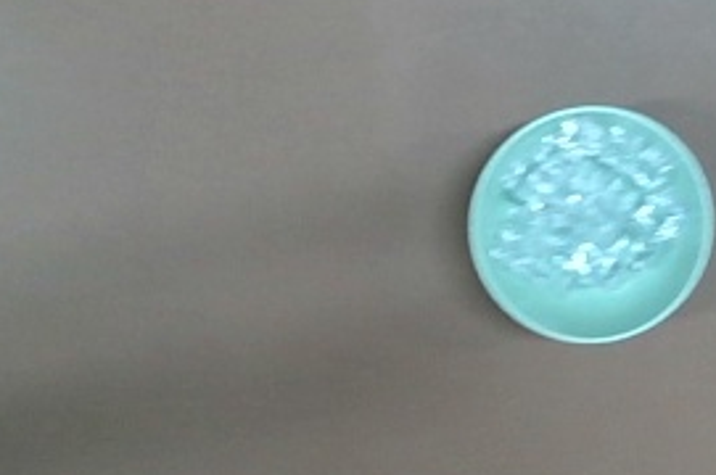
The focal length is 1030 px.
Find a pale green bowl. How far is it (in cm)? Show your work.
Pixel: (579, 315)
Edge pixels: (468, 224), (712, 224)
Size in the image = 712 − 468 = 244 px
True size ≈ 13.7 cm
Distance = focal length × true size / size in the image = 1030 × 13.7 / 244 = 57.8 cm
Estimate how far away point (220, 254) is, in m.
0.632
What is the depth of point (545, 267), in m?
0.601
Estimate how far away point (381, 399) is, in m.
0.644
